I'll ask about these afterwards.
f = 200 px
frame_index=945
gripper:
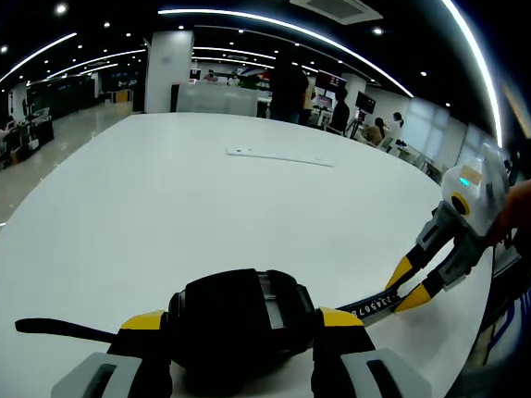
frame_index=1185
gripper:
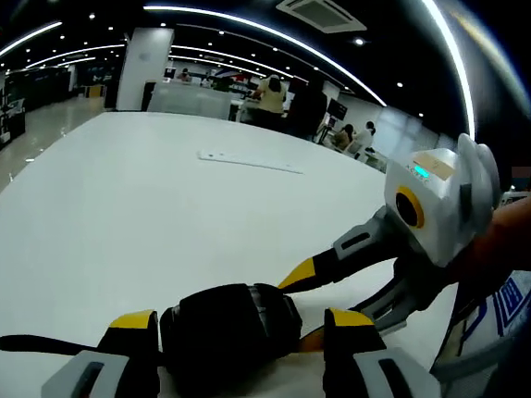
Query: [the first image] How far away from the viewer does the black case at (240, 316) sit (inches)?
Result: 2.8 in.
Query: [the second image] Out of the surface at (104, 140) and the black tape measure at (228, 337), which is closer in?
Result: The black tape measure at (228, 337).
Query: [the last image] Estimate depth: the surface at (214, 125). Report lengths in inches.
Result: 27.9 in.
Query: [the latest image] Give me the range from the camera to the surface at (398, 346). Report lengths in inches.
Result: 6.2 in.
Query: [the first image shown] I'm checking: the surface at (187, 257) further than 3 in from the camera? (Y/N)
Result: Y.
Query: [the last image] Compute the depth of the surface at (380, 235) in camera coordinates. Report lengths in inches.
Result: 6.1 in.
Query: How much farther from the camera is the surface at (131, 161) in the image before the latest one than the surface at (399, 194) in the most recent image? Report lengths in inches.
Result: 8.2 in.
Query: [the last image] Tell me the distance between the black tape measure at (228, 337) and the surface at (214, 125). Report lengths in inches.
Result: 29.6 in.
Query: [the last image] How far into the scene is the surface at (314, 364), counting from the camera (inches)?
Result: 5.1 in.
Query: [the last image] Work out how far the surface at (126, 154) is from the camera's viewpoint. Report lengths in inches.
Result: 12.9 in.
